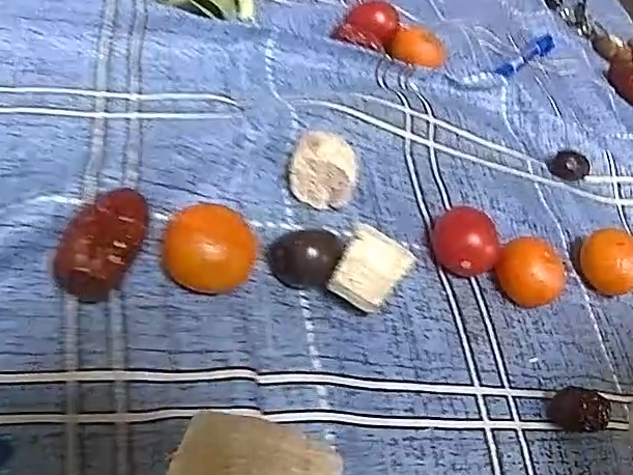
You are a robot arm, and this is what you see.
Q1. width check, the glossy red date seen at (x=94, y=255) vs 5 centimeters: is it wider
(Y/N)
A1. N

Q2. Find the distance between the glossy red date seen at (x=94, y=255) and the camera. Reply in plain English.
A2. The glossy red date seen at (x=94, y=255) has a depth from the camera of 20.1 centimeters.

